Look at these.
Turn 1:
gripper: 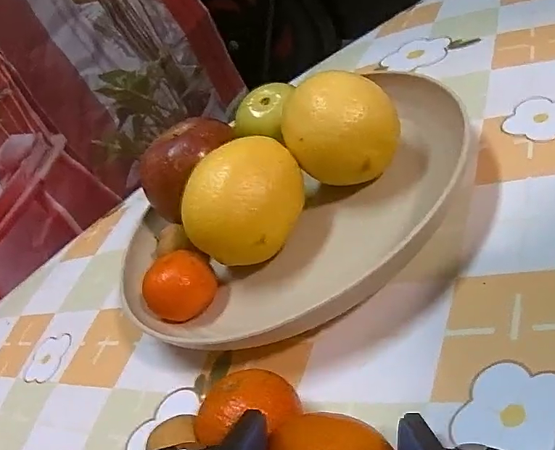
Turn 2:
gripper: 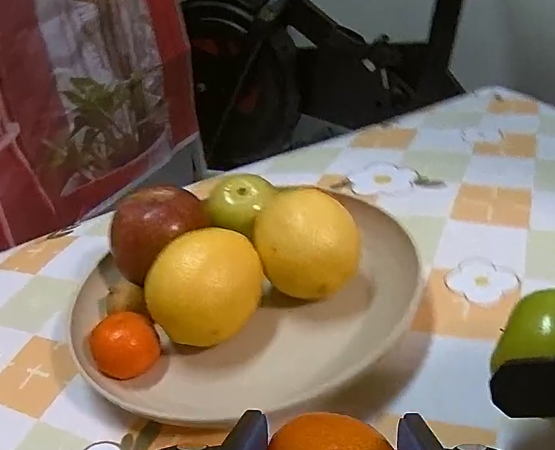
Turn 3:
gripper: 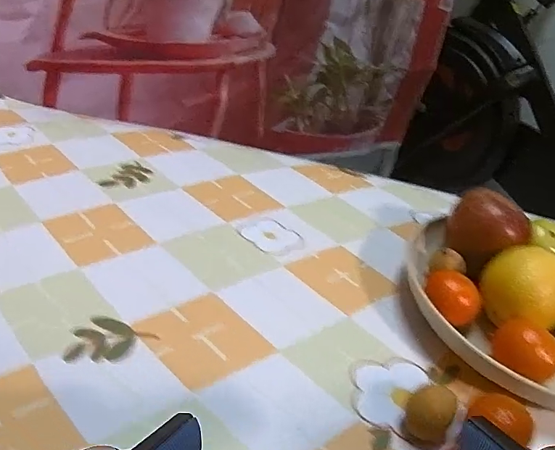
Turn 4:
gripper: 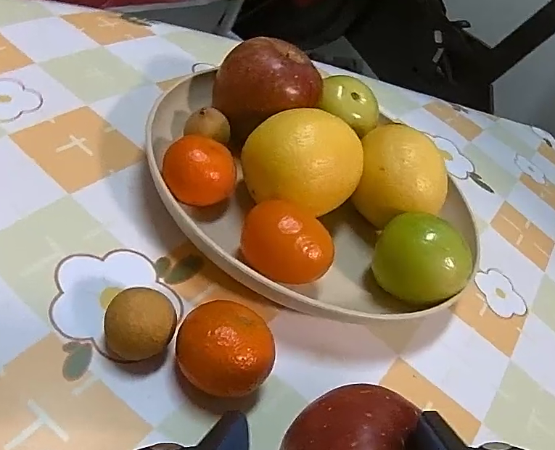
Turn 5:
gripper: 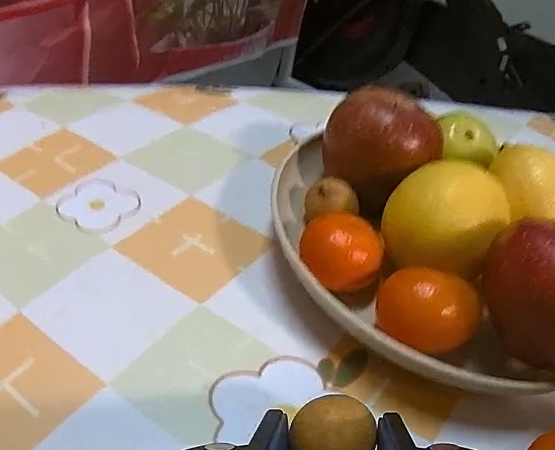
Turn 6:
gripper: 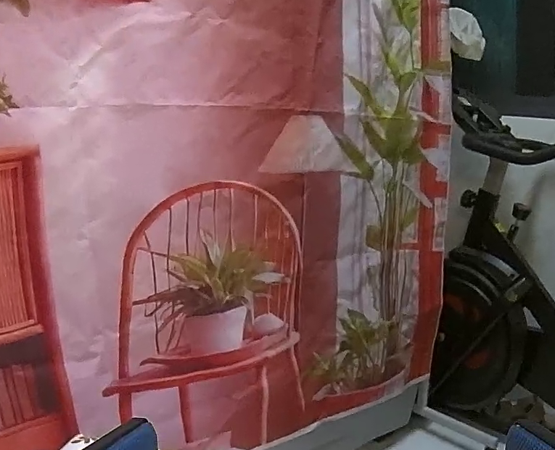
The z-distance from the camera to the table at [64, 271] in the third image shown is 0.30 metres.
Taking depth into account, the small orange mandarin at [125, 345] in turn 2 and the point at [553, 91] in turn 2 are 1.37 metres apart.
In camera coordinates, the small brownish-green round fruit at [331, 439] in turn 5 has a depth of 0.14 metres.
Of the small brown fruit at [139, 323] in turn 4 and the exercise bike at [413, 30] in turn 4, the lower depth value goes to the small brown fruit.
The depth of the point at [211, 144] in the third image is 0.48 metres.
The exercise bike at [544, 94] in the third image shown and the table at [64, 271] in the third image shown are 1.24 metres apart.
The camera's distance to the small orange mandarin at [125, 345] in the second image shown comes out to 0.27 metres.
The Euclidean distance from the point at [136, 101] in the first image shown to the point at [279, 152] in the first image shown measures 0.90 metres.
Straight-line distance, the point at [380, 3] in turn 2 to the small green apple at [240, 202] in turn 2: 1.22 metres.
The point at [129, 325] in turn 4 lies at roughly 0.19 metres from the camera.
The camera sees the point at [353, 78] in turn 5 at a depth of 1.37 metres.
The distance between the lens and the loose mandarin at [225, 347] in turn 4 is 0.19 metres.
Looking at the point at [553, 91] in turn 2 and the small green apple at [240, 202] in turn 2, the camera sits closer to the small green apple at [240, 202] in turn 2.
